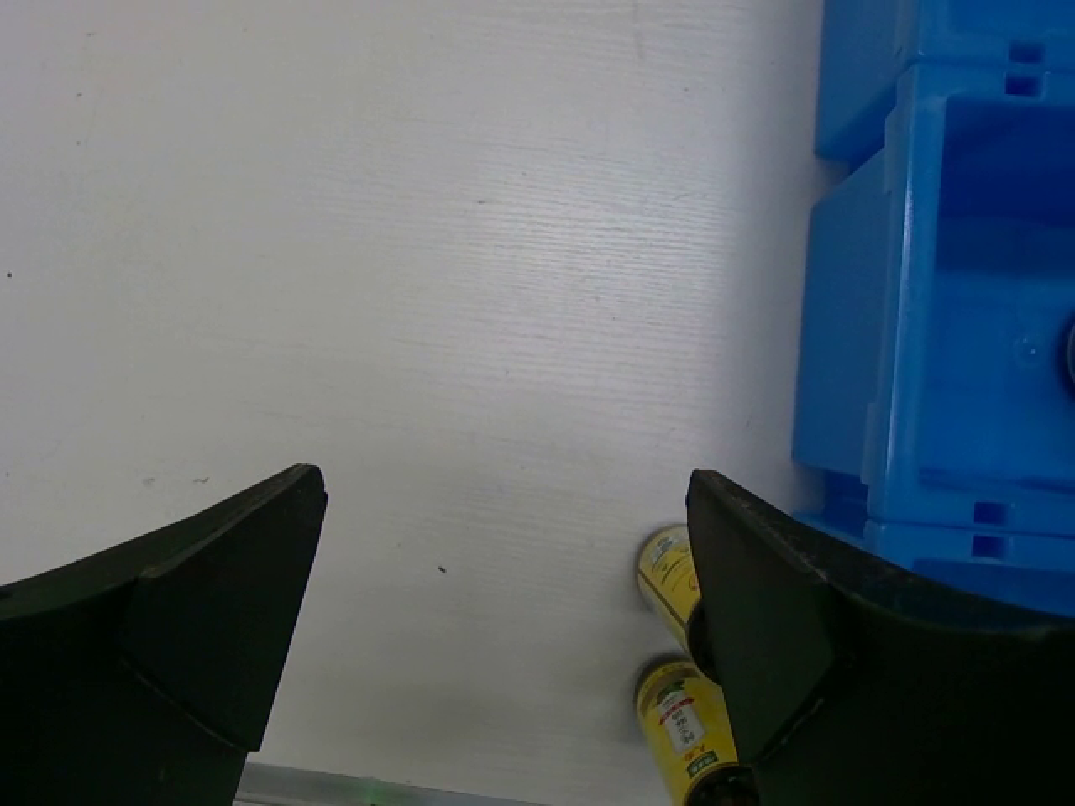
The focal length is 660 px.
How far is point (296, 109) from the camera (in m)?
0.33
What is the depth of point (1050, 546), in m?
0.21
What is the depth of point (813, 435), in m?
0.30
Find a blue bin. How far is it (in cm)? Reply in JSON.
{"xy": [919, 323], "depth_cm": 21.6}
